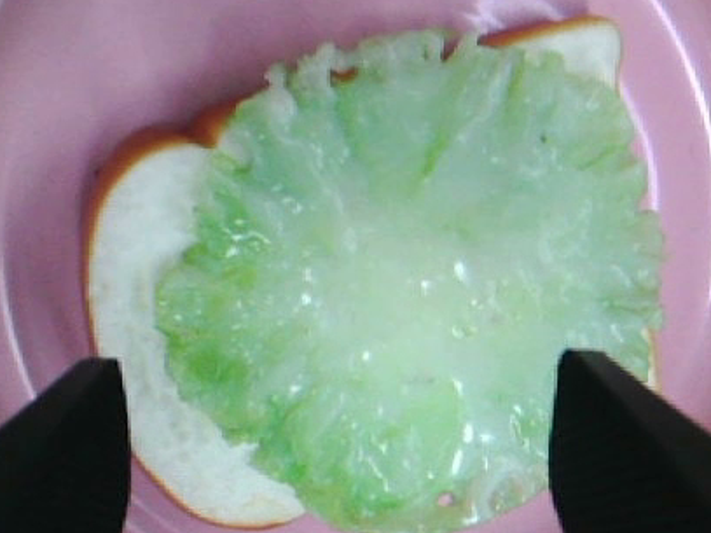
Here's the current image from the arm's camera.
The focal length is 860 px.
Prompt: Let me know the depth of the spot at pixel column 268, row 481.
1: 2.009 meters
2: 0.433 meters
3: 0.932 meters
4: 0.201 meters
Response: 4

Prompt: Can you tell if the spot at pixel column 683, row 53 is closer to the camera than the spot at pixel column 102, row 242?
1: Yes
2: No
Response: 2

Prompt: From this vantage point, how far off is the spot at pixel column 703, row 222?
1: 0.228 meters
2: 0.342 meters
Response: 1

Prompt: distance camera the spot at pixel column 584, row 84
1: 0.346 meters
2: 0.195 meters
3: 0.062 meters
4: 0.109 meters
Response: 2

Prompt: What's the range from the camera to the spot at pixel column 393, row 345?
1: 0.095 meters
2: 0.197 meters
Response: 2

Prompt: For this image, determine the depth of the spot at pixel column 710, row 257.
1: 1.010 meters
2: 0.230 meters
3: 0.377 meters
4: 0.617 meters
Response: 2

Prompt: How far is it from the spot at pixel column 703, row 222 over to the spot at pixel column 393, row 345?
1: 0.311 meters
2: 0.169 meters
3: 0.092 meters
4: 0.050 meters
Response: 3

